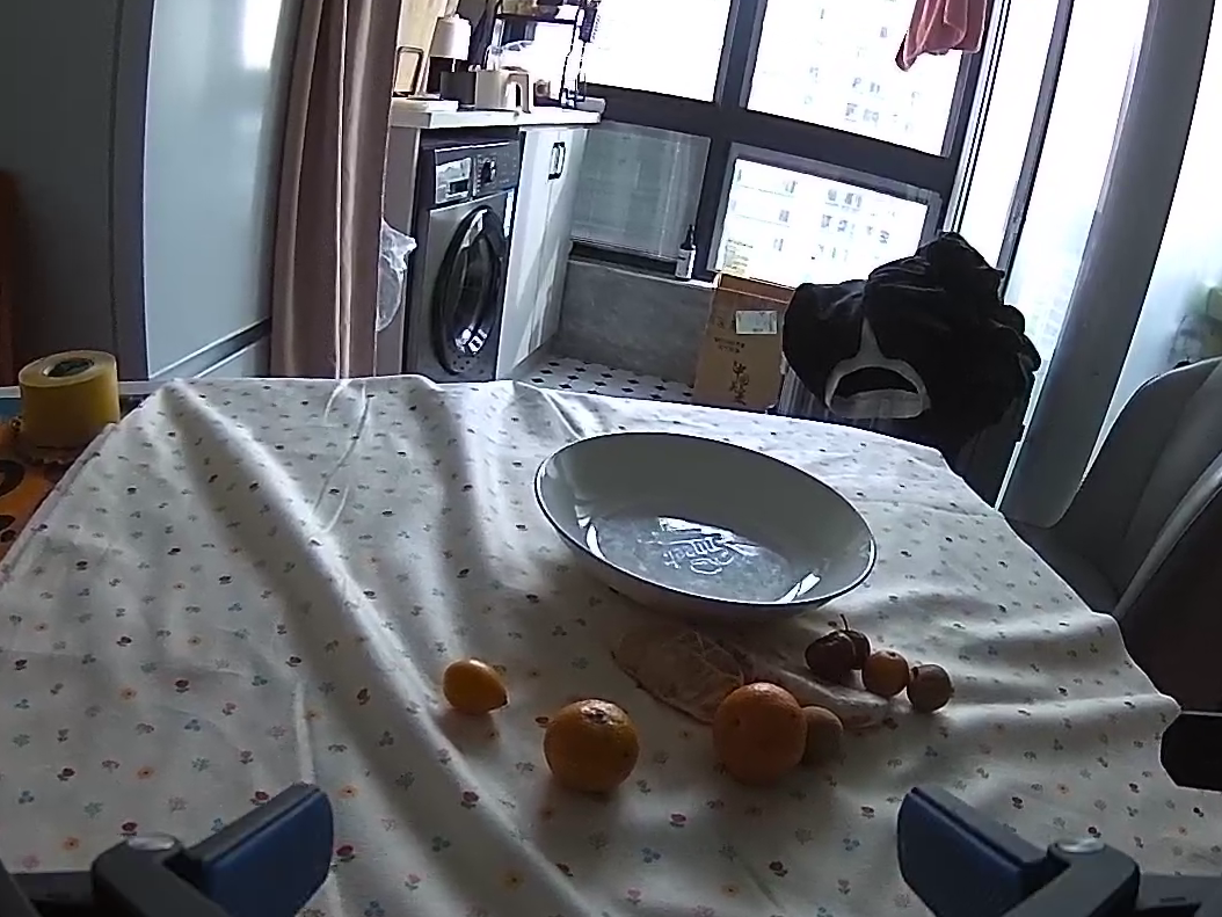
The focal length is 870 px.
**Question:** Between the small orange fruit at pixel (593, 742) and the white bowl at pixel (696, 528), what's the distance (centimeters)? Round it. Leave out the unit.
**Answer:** 24

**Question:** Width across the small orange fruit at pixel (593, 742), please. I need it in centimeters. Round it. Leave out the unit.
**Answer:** 4

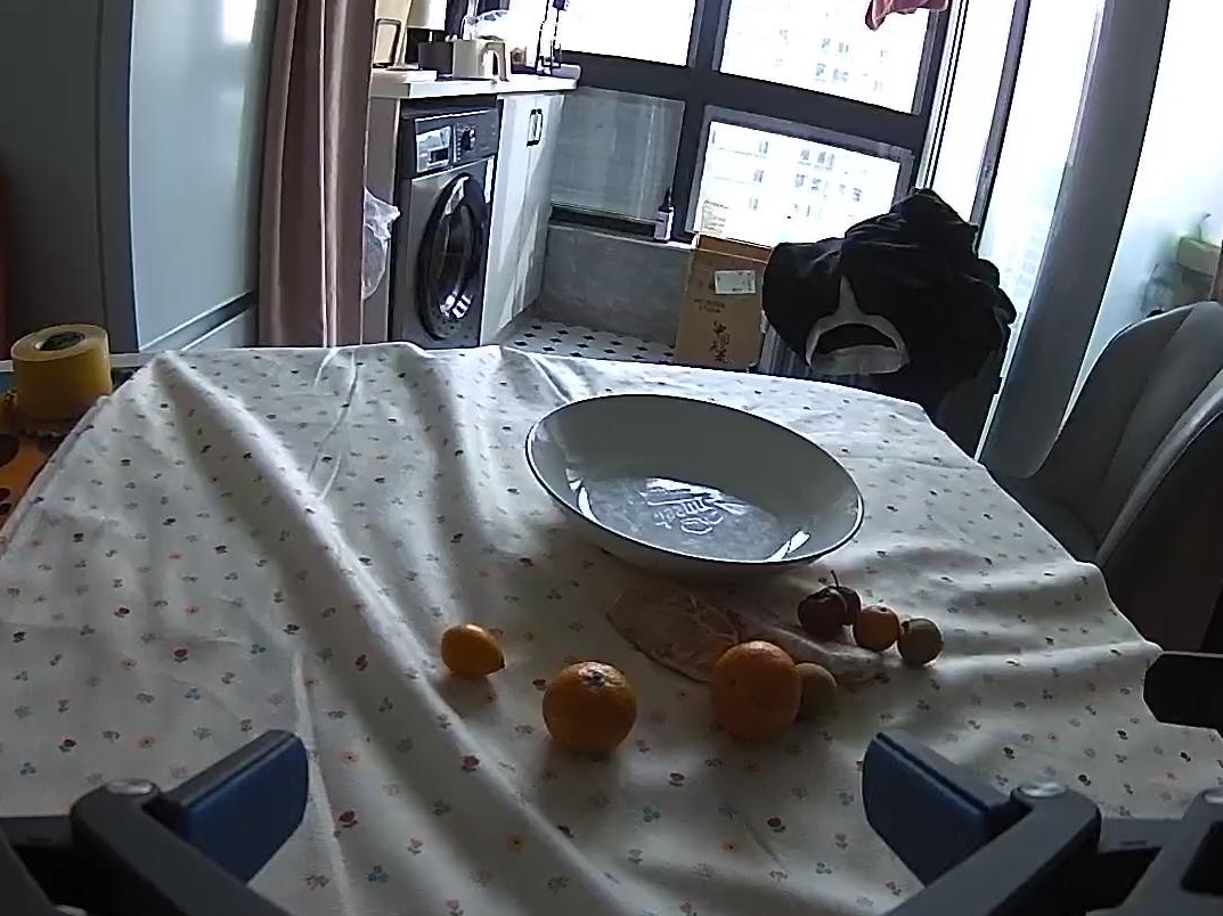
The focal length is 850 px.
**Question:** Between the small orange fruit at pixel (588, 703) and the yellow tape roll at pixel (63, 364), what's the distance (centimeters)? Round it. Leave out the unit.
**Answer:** 47

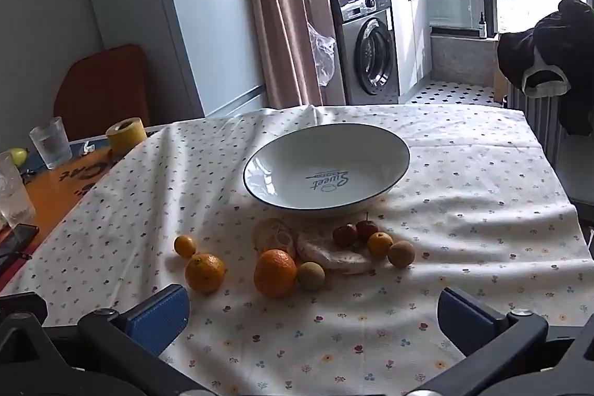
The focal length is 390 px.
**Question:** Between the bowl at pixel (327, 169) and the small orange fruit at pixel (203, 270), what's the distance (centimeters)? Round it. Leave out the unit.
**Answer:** 23

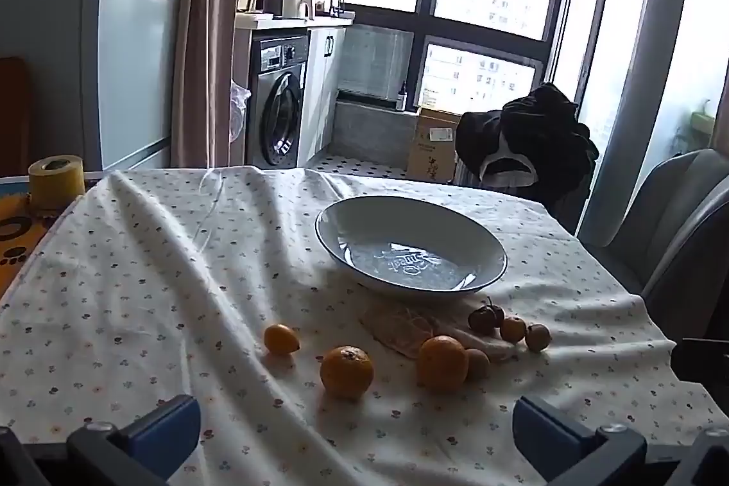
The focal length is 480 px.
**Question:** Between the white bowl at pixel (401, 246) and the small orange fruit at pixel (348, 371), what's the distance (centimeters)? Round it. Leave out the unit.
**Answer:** 24

